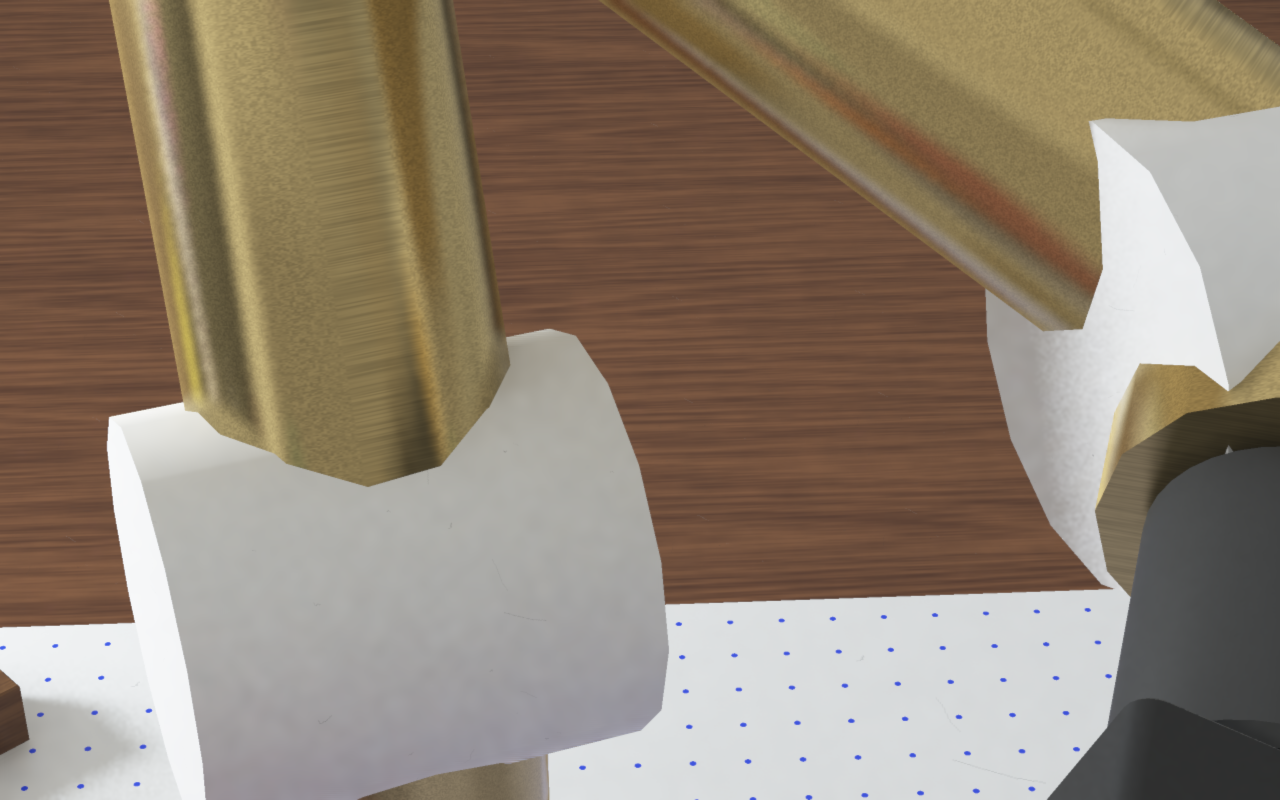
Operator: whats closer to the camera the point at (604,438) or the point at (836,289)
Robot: the point at (604,438)
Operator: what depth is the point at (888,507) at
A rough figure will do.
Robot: 2180 mm
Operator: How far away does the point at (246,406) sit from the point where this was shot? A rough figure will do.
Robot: 588 mm
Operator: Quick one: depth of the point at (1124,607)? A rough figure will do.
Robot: 889 mm
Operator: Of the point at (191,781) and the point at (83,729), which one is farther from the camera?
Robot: the point at (83,729)
